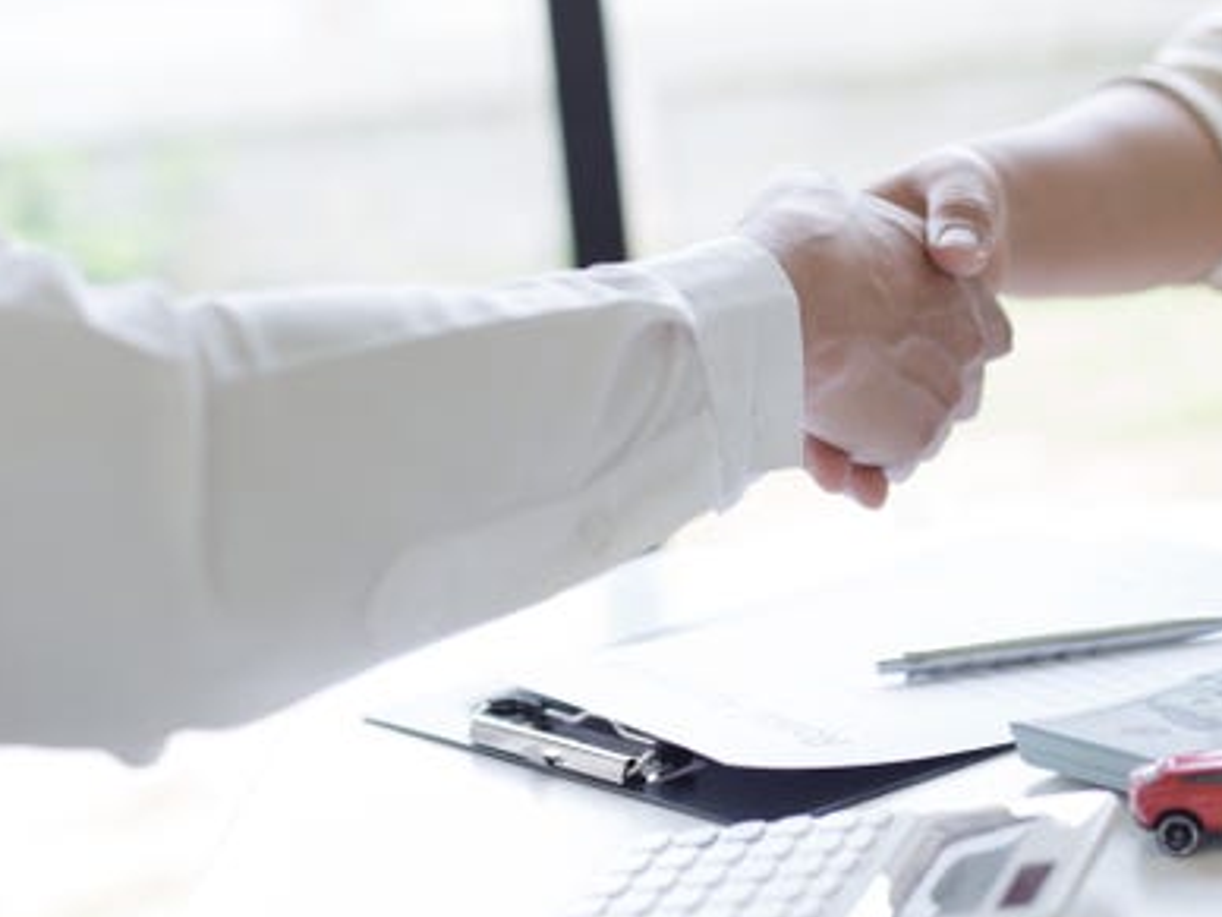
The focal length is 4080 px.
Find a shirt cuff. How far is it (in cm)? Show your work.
Location: (744, 354)
Edge pixels: (722, 237), (766, 471)
Span in pixels = sqrt((766 - 722)^2 + (471 - 237)^2) = 238 px
True span ≈ 7.9 cm
Distance from the camera = focal length * true span / span in pixels = 4080 * 7.9 / 238 = 135.4 cm
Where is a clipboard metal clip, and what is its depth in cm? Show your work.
Location: (574, 742)
Edge pixels: (473, 716), (691, 770)
Span in pixels = sqrt((691 - 473)^2 + (770 - 716)^2) = 225 px
True span ≈ 7.4 cm
Distance from the camera = focal length * true span / span in pixels = 4080 * 7.4 / 225 = 134.2 cm
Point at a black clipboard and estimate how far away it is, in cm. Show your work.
Location: (650, 757)
Edge pixels: (366, 720), (1009, 745)
Span in pixels = sqrt((1009 - 366)^2 + (745 - 720)^2) = 643 px
True span ≈ 20.9 cm
Distance from the camera = focal length * true span / span in pixels = 4080 * 20.9 / 643 = 132.6 cm
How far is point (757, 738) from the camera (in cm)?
131.8
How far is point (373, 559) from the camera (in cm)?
121.8
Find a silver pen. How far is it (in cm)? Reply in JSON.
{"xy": [1053, 647], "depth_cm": 140.5}
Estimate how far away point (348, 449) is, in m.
1.21
